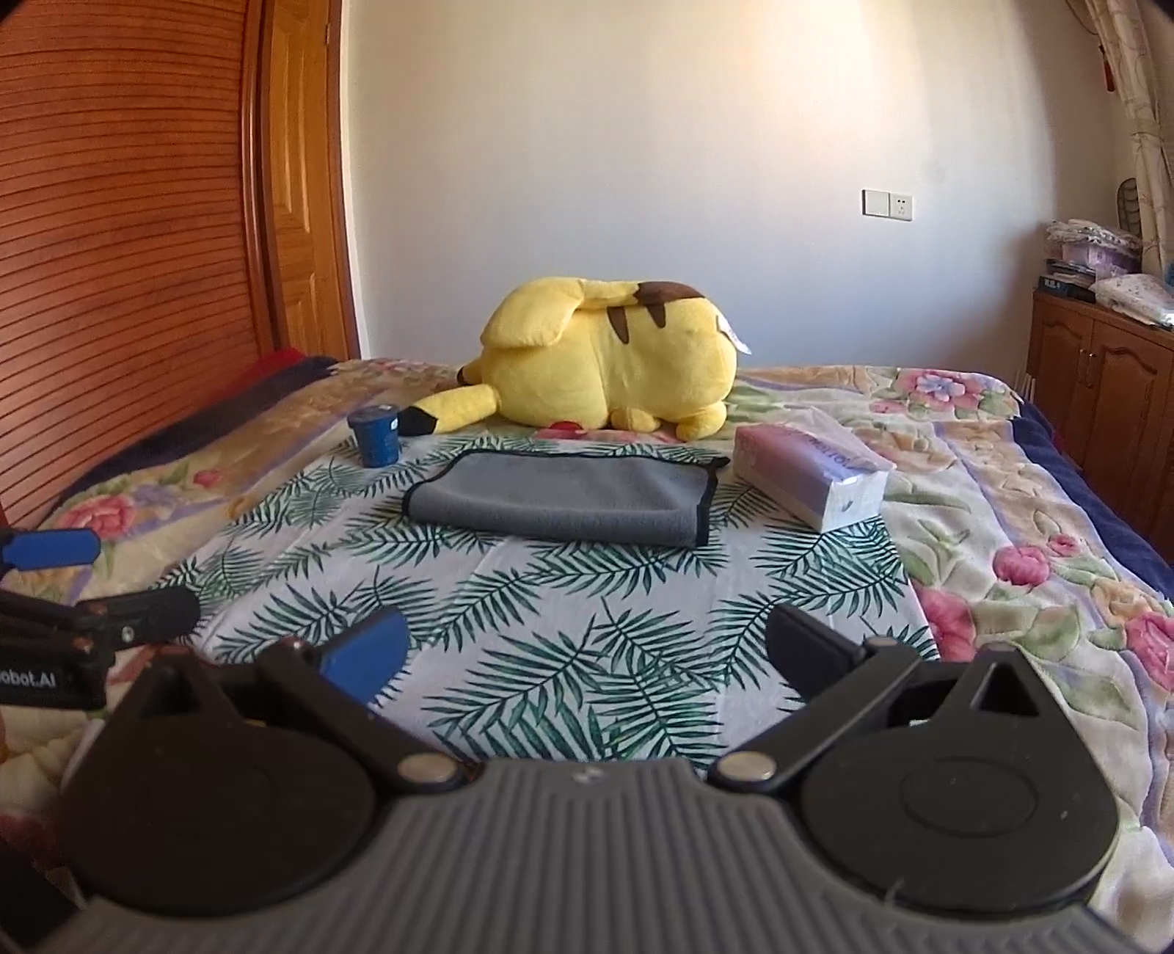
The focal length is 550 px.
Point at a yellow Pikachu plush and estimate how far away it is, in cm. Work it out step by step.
Pixel: (629, 356)
Edge pixels: (573, 421), (575, 278)
Apparent span = √((575 − 573)² + (421 − 278)²) = 143 px
True span ≈ 21.4 cm
Depth = focal length × true span / apparent span = 550 × 21.4 / 143 = 82.3 cm
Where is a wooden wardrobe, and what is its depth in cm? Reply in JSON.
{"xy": [173, 236], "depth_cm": 67.1}
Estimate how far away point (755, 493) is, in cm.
55.4
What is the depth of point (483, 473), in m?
0.593
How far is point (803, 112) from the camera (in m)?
1.308
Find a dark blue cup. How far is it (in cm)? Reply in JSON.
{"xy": [376, 425], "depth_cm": 62.5}
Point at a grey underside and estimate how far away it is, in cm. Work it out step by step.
Pixel: (523, 494)
Edge pixels: (415, 488), (698, 504)
Apparent span = √((698 − 415)² + (504 − 488)²) = 283 px
True span ≈ 27.7 cm
Depth = focal length × true span / apparent span = 550 × 27.7 / 283 = 53.8 cm
